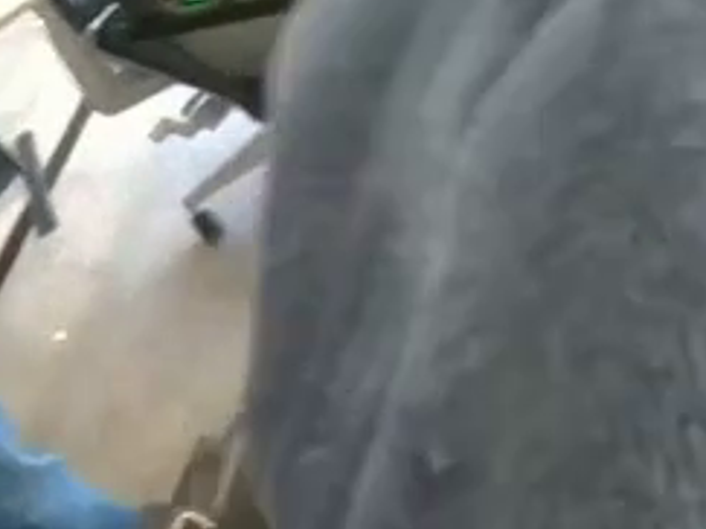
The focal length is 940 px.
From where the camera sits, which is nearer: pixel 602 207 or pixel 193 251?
pixel 602 207

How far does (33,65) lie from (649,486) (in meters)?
3.21

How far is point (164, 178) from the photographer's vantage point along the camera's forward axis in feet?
7.67

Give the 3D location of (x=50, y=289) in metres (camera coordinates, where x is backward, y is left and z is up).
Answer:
(-2.247, 0.747, -0.060)

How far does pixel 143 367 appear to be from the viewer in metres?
1.94

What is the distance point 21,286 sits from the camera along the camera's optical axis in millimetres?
2308

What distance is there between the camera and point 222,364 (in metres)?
1.85

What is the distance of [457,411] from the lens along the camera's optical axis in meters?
0.07

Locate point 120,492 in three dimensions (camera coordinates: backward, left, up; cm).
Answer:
(-173.9, 44.9, -44.0)

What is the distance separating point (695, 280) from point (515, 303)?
0.01m

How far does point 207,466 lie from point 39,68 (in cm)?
278.3

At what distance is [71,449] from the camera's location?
1863 mm

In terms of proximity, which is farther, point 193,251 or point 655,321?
point 193,251

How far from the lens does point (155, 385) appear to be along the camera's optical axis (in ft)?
6.20

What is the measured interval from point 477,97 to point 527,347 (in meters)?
0.02

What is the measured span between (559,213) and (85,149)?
2.65 meters

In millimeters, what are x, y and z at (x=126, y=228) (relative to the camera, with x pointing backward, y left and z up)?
(-2274, 560, 88)

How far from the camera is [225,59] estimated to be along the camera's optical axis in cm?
82.3

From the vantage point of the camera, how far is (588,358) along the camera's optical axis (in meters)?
0.06

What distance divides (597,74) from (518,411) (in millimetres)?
24
